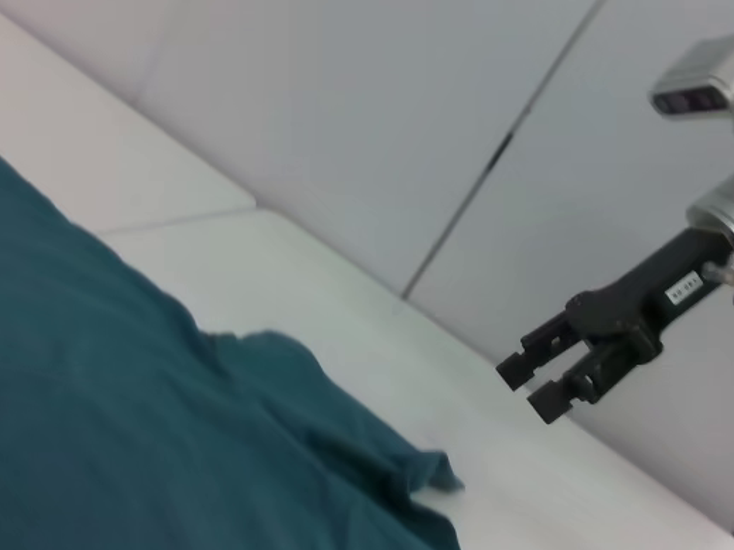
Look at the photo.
Guess how far the spot at (596, 284) is from the lens.
a: 760 mm b: 515 mm
Answer: a: 760 mm
Depth check: is the spot at (614, 344) in front of the spot at (391, 72) from the camera's point of view?
a: Yes b: No
Answer: a: Yes
What's the range from the camera to the spot at (222, 167)?
a: 879 mm b: 133 mm c: 249 mm d: 468 mm
Answer: a: 879 mm
